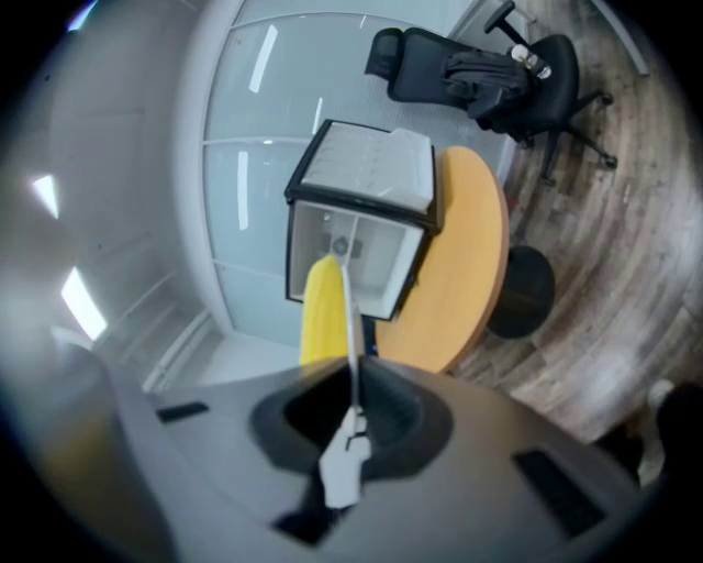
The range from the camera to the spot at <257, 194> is 40.3 in.
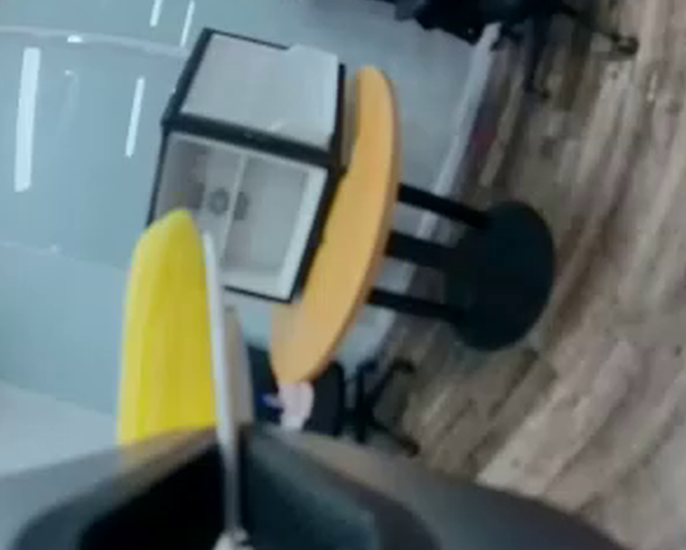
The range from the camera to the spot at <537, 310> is 43.9 in.
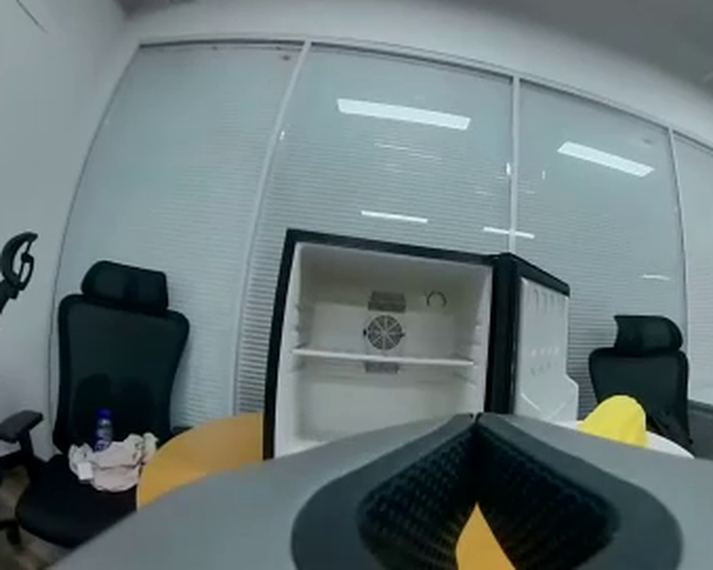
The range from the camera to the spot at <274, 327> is 21.9 in.
